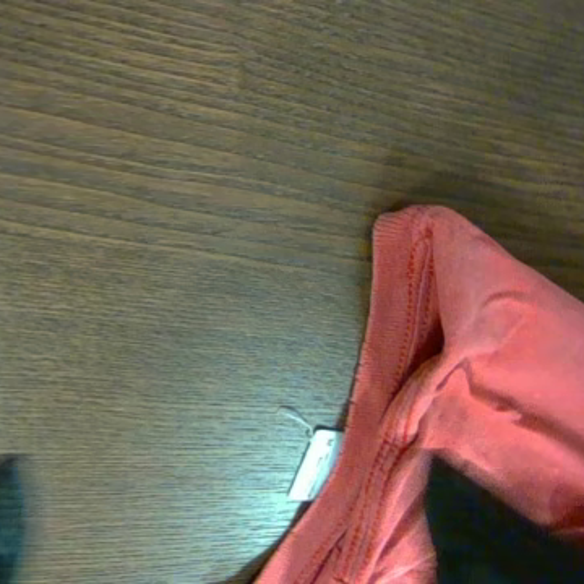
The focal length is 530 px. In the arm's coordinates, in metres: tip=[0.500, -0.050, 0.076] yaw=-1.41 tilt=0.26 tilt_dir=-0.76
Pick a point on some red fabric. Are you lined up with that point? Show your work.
Red fabric: at (511, 388)
Where the gripper would land: (173, 323)
Offset right in the picture ≈ 0.124 m
Offset up in the picture ≈ -0.029 m
Picture right, in the arm's axes = (cos(yaw), sin(yaw)) = (cos(-1.41), sin(-1.41)) = (0.160, -0.987)
Picture up, in the arm's axes = (-sin(yaw), cos(yaw)) = (0.987, 0.160)
Move = offset right · picture right + offset up · picture up = 0.124 · (0.160, -0.987) + (-0.029) · (0.987, 0.160) = (-0.009, -0.127) m
Target = tip + move = (0.500, -0.050) + (-0.009, -0.127) = (0.491, -0.177) m
Length of the move = √((-0.009)² + (-0.127)²) = 0.127 m
Lined up (within 0.02 m)? 0.127 ≥ 0.02, so no
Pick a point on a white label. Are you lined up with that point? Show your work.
White label: at (325, 445)
Where the gripper would land: (173, 323)
Offset right in the picture ≈ 0.057 m
Offset up in the picture ≈ -0.054 m
Picture right, in the arm's axes = (cos(yaw), sin(yaw)) = (cos(-1.41), sin(-1.41)) = (0.160, -0.987)
Picture up, in the arm's axes = (-sin(yaw), cos(yaw)) = (0.987, 0.160)
Move = offset right · picture right + offset up · picture up = 0.057 · (0.160, -0.987) + (-0.054) · (0.987, 0.160) = (-0.044, -0.065) m
Target = tip + move = (0.500, -0.050) + (-0.044, -0.065) = (0.456, -0.115) m
Length of the move = √((-0.044)² + (-0.065)²) = 0.078 m
Lined up (within 0.02 m)? 0.078 ≥ 0.02, so no
